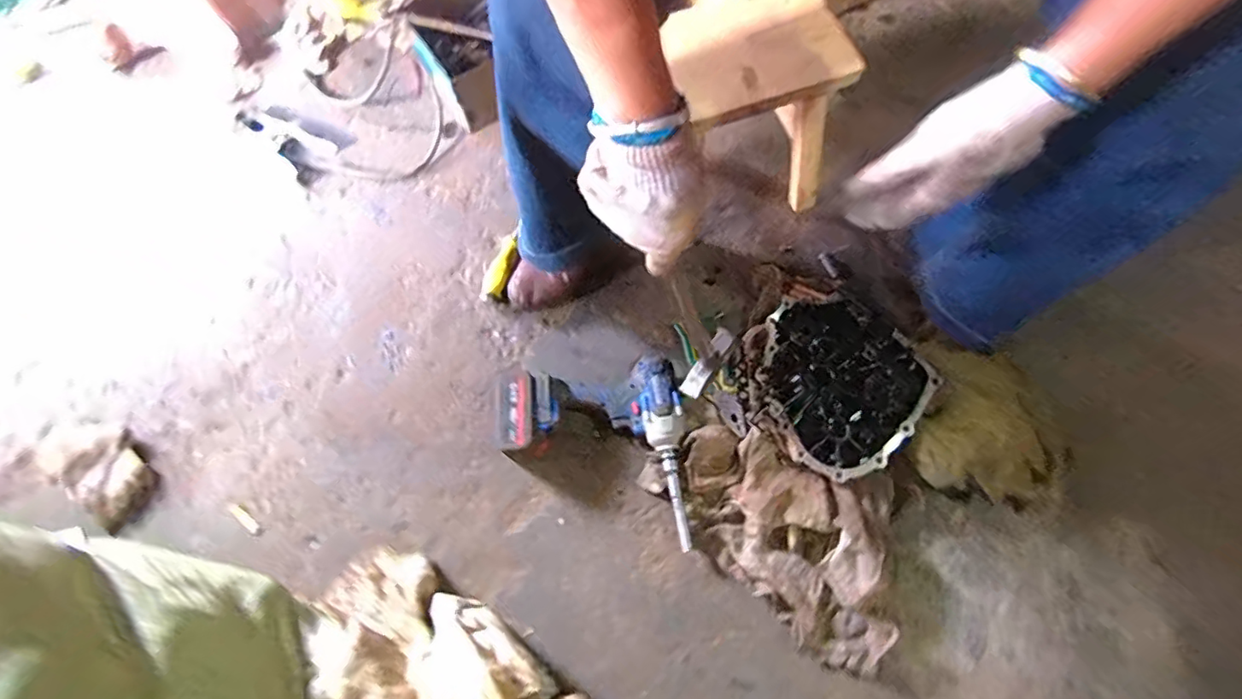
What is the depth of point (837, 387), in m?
0.774
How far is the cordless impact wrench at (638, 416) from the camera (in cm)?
77.6
